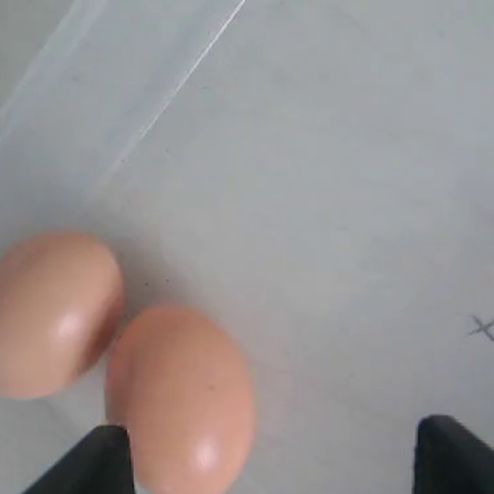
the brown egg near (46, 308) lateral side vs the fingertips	left
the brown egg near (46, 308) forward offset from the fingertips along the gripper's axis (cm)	7.5
